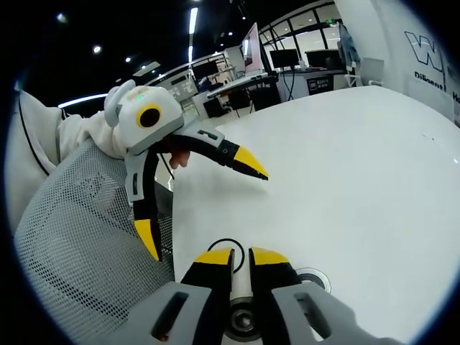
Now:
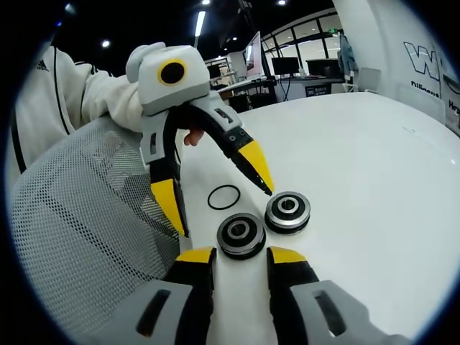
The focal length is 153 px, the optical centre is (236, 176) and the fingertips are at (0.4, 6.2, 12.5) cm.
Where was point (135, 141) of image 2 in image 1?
[121, 166]
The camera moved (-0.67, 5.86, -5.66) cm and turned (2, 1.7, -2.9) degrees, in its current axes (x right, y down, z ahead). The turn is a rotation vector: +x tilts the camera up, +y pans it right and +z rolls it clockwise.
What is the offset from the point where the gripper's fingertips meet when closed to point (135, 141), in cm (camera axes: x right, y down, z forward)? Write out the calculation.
In image 1: (121, 166)
Lens distortion: too large to triangulate
Depth by eye ≈ 23.9 cm
Right of the camera ≈ -19.3 cm
Down from the camera ≈ -6.6 cm
Offset = (right, down, depth) - fingertips = (-19.3, -6.6, 23.9) - (0.4, 6.2, 12.5) = (-19.7, -12.8, 11.4) cm
Between the fingers? no
